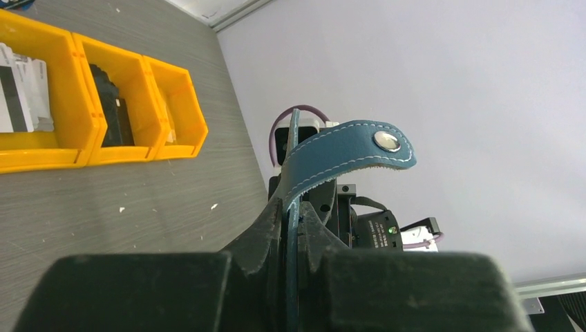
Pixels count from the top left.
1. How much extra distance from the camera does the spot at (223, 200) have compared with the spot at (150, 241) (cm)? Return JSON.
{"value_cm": 22.0}
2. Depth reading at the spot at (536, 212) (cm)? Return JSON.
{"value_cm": 73.2}
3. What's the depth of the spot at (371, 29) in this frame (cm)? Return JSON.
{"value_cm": 83.6}
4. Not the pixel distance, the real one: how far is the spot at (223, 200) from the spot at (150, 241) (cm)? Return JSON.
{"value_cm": 23.6}
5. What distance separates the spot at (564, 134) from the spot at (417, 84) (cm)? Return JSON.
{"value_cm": 35.7}
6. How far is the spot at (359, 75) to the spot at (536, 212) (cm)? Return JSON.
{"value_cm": 57.2}
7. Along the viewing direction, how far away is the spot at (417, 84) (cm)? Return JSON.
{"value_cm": 80.4}
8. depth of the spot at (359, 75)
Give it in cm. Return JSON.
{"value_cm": 85.3}
